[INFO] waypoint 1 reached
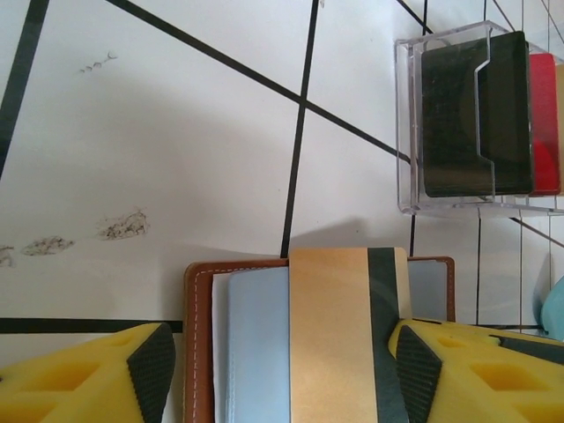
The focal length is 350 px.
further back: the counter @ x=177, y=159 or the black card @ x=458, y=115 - The black card
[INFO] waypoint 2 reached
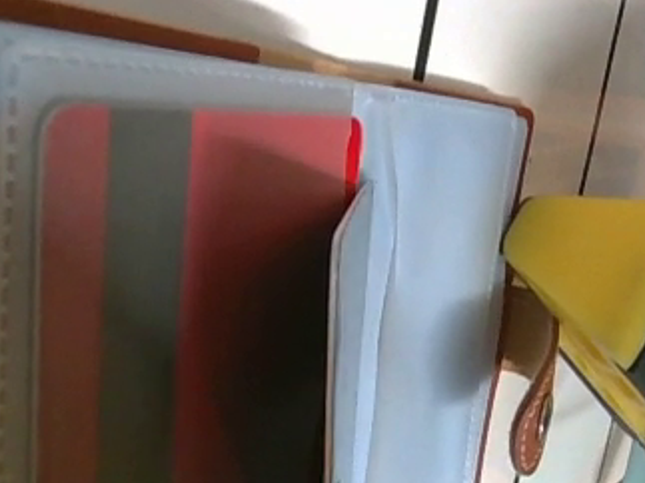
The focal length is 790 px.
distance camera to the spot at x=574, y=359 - 7.6 in
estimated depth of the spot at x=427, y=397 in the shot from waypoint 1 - 3.0 in
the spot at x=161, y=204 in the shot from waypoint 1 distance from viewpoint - 4.6 in
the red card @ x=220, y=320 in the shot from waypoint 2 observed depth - 3.6 in
